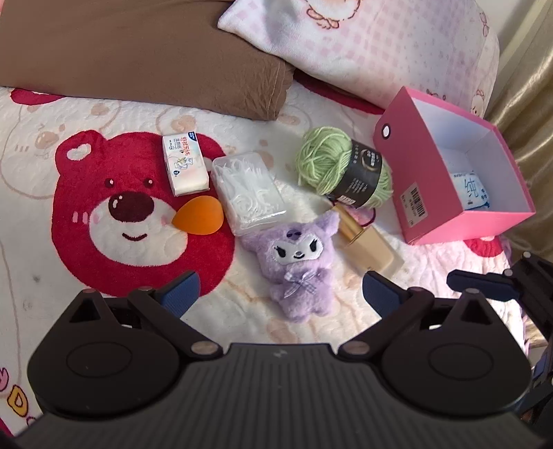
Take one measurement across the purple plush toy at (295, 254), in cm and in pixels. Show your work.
Real size ≈ 9.4 cm
Edge pixels: (288, 222), (310, 314)
Size in pixels = sqrt((310 - 288)^2 + (314 - 222)^2) = 95 px
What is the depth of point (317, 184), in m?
0.291
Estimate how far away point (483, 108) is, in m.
0.460
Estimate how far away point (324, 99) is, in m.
0.395
